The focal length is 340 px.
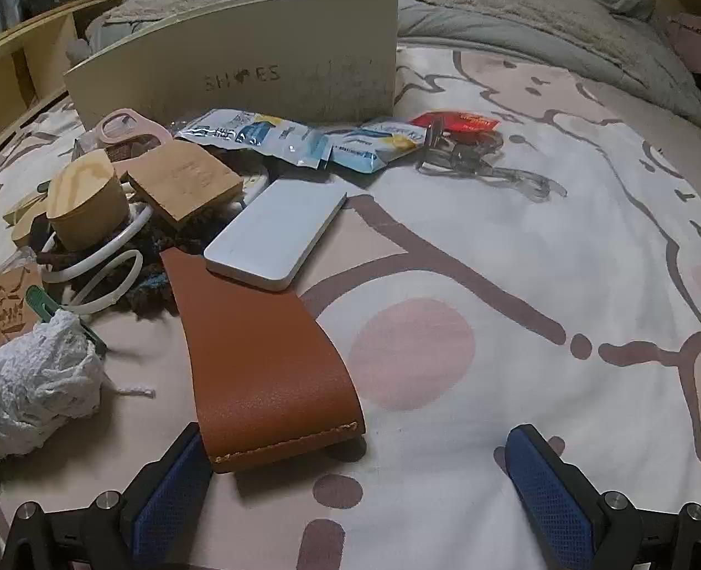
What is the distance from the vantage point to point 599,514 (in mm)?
49

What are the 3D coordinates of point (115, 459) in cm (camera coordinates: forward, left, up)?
(8.8, 8.4, -5.7)

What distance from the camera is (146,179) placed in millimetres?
140

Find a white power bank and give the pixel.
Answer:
(278,233)

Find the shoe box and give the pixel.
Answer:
[249,79]

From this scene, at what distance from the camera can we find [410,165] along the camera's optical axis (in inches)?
7.97

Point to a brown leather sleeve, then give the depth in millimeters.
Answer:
(262, 361), 95 millimeters

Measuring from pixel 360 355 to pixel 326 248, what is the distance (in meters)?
0.06

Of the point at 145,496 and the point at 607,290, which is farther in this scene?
the point at 607,290

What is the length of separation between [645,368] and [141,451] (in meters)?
0.21

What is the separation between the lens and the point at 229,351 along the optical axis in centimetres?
9.8

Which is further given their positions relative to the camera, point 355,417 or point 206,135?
point 206,135

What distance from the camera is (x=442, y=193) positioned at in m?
0.18

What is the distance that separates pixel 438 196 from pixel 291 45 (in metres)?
0.17

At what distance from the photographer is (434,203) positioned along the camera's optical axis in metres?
0.18

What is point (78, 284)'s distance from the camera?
0.12m

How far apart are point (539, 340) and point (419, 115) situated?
0.22 metres

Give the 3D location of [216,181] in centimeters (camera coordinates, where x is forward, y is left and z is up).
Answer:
(15.4, 6.5, 5.2)

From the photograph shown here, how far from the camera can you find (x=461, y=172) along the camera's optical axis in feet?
0.65

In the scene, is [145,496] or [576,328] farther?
[576,328]
